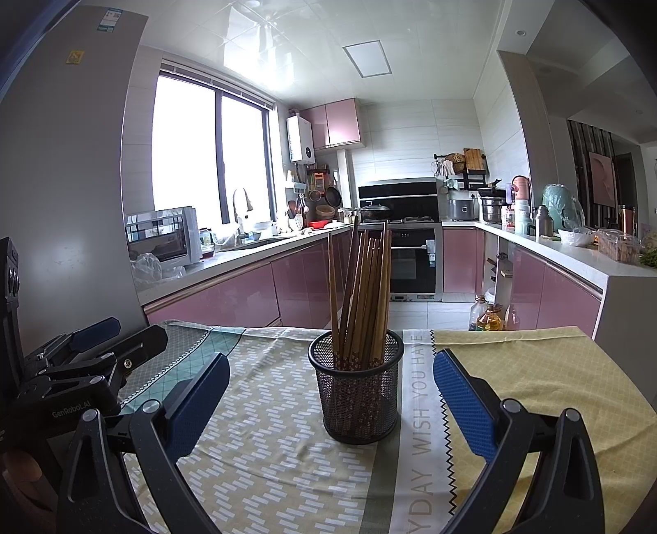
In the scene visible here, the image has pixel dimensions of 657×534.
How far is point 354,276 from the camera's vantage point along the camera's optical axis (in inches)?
10.67

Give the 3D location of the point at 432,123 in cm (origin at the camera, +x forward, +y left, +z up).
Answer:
(224.4, -115.6, 181.6)

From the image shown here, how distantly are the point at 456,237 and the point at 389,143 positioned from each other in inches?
52.74

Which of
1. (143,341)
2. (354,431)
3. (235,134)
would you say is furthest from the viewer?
(235,134)

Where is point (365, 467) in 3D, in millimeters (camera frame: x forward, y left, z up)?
(183, -33, -165)

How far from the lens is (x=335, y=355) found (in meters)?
0.243

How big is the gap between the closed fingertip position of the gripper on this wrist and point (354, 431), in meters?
0.132

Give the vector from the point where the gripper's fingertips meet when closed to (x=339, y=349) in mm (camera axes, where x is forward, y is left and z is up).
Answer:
(118, -9, -29)

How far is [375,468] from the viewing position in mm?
180

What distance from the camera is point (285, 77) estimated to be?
5.416ft

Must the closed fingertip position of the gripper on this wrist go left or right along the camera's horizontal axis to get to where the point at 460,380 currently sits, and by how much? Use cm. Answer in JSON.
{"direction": "right", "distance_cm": 5.1}

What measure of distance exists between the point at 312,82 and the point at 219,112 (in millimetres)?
935

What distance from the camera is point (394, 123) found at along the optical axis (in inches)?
94.41

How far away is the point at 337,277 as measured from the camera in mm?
2197

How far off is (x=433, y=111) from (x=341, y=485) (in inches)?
124.51

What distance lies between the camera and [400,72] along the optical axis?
1644mm

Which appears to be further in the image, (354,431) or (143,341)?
(354,431)

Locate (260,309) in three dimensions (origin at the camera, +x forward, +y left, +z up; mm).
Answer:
(1145, 322, -119)

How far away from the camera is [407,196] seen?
8.205 feet

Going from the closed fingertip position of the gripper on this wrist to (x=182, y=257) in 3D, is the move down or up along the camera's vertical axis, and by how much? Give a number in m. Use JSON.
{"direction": "up", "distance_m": 0.143}

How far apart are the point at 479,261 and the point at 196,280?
220.6 centimetres

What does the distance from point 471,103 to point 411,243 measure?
1.906m

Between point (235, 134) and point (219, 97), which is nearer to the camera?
point (219, 97)

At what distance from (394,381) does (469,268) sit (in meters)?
2.304

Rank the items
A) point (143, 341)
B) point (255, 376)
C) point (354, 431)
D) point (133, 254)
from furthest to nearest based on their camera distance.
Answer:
point (133, 254) > point (255, 376) > point (354, 431) > point (143, 341)

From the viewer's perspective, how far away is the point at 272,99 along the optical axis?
1998 millimetres

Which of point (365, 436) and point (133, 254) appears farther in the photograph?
point (133, 254)
